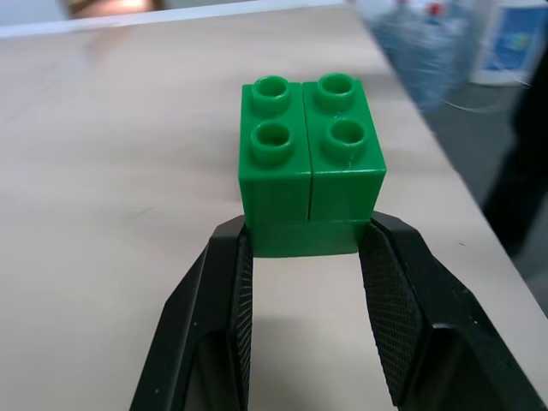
the depth at the surface at 390,265? Round it. approximately 7 centimetres
is the surface at 288,161 behind the surface at 525,303 depth-wise
Answer yes or no. no
How far is the surface at 517,289 from where the picture was taken? Round it. approximately 15 centimetres
how far the surface at 262,188 from the surface at 169,300
Round it. approximately 3 centimetres
Would the surface at 169,300 be more than 10 centimetres from the camera in this shot? Answer yes or no. no
What's the distance to the surface at 265,144 from the camera position? Round it. approximately 8 centimetres
Tell me the distance between the surface at 517,289 and the surface at 265,144. Round it. approximately 14 centimetres
Estimate the camera's range to the surface at 262,188. Round it. approximately 8 centimetres
